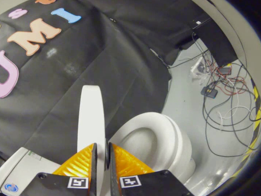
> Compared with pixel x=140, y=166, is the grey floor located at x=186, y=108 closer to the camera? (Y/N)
N
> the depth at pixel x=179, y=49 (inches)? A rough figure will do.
44 inches
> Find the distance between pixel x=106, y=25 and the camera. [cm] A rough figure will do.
89 centimetres
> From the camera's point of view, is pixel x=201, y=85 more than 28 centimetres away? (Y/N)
Y
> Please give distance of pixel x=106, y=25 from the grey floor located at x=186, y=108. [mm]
1011 millimetres
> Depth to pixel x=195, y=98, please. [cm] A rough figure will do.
64 centimetres
